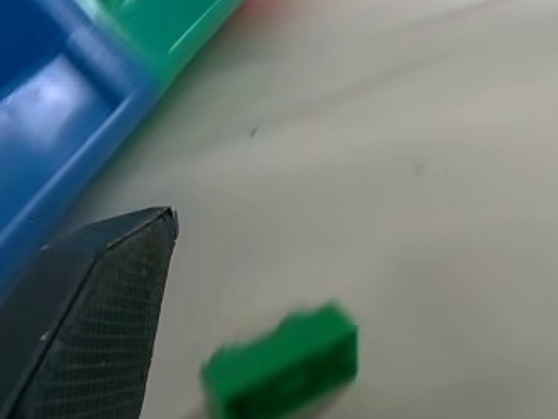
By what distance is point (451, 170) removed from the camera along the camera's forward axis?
202 millimetres

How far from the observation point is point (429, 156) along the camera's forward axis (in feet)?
0.683

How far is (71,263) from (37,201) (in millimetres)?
77

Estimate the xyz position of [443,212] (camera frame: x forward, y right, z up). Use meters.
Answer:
(0.187, 0.047, -0.001)

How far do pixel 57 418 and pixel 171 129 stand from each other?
17.2 cm

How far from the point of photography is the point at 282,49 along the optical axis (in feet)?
0.919

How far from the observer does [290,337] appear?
0.439 ft

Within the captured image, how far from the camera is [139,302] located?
89 millimetres

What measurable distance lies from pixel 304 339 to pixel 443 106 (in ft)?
0.424

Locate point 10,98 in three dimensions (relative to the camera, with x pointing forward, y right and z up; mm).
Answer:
(153, -59, 25)

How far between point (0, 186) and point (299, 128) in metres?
0.108

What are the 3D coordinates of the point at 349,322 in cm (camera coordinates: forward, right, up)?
(13.6, 1.5, -2.3)

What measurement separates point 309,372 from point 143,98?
9.2cm

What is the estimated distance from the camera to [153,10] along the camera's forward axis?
0.685 ft

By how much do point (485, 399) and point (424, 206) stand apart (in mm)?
67

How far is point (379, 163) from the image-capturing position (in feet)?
0.681

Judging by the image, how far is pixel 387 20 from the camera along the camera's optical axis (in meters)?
0.300

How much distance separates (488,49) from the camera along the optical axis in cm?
27.0
